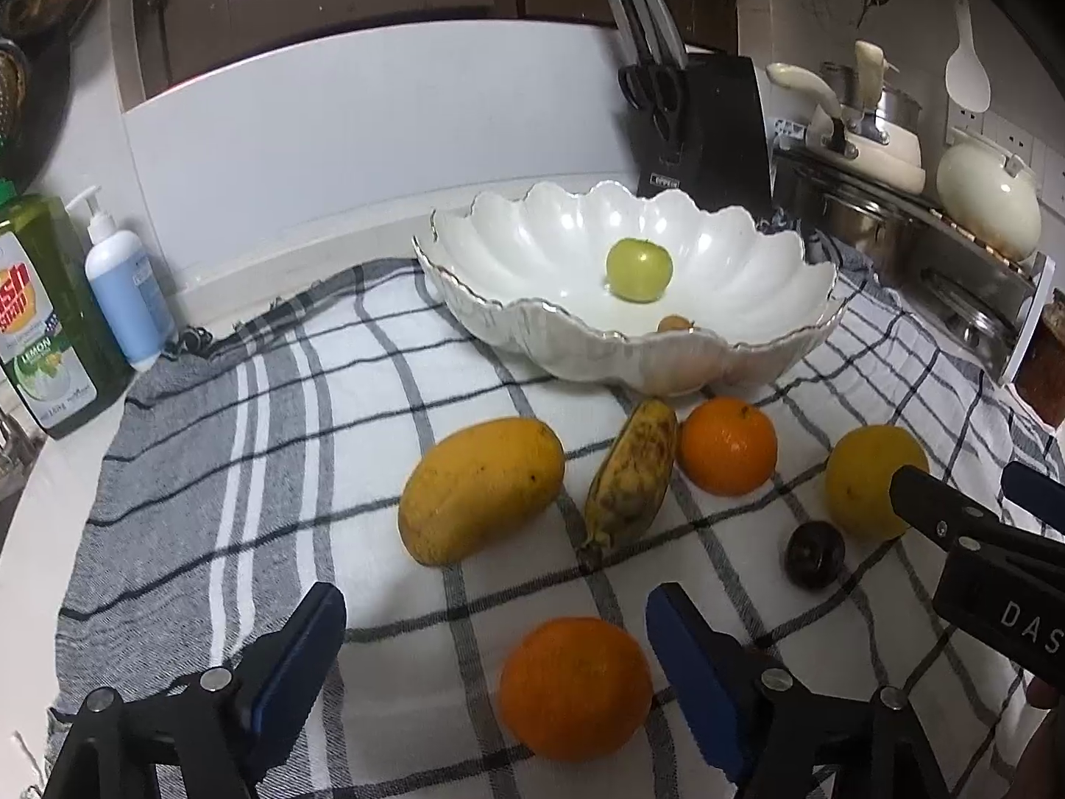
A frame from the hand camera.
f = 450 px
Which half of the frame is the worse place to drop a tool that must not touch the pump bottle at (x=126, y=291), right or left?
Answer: left
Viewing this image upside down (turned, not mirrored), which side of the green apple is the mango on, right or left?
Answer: right
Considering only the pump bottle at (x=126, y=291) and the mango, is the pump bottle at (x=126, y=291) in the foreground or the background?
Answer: the background
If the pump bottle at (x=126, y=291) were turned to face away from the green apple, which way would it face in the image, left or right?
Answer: left
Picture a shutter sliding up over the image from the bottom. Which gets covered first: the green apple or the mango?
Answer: the mango
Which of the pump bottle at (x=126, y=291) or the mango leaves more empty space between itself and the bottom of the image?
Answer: the pump bottle
